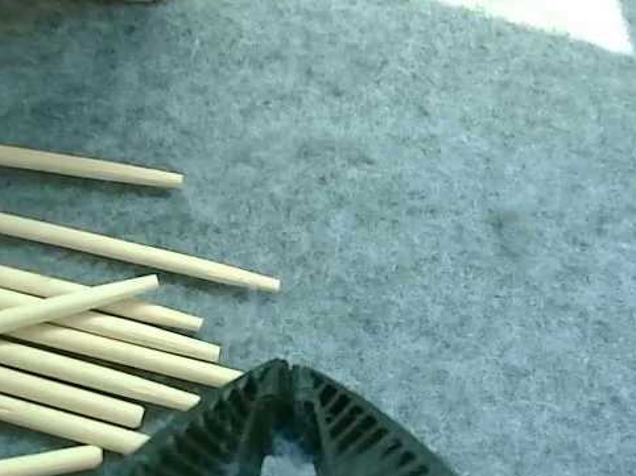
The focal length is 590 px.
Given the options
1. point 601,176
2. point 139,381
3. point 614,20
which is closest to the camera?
point 139,381

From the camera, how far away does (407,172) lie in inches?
8.11

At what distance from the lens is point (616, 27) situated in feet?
0.877

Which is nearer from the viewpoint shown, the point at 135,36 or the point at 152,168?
the point at 152,168

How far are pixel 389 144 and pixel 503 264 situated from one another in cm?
5.7

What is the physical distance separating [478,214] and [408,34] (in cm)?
7.9

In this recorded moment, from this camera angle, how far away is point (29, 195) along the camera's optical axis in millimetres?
172

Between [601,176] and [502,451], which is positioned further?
[601,176]

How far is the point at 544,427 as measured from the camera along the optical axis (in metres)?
0.177

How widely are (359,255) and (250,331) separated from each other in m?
0.043

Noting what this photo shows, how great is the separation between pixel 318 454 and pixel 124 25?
0.162m

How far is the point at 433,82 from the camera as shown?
227 mm

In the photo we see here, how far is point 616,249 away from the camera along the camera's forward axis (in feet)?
0.696

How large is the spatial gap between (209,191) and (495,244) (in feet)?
0.317

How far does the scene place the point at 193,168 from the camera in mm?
188

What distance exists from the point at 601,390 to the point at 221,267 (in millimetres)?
125

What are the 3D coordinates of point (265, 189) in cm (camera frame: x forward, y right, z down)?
(19.1, -1.7, -1.6)

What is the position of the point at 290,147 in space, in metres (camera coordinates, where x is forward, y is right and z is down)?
(0.200, -0.009, -0.030)

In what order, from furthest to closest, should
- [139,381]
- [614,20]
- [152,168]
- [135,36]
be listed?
1. [614,20]
2. [135,36]
3. [152,168]
4. [139,381]

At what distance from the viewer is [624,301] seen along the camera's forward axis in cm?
20.3

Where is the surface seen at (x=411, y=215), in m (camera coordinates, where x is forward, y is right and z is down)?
(0.199, 0.031, -0.007)

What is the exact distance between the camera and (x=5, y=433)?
0.478 ft
